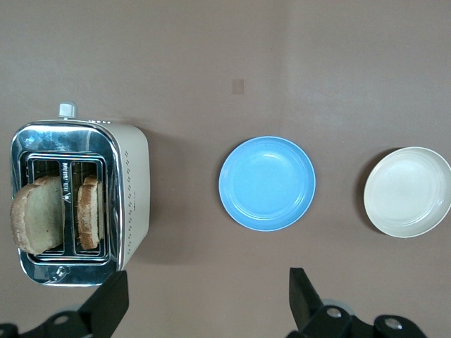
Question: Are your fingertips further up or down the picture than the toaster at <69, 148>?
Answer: down

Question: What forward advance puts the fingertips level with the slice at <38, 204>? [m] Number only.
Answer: 0.204

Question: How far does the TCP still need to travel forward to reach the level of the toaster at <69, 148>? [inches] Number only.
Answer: 8.4

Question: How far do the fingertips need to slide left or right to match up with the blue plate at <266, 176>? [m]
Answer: 0.091 right

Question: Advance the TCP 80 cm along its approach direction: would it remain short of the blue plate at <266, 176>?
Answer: nope

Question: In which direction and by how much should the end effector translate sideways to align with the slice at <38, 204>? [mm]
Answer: 247 left

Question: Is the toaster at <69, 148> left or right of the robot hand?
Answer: left

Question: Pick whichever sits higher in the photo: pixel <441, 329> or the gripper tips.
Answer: the gripper tips

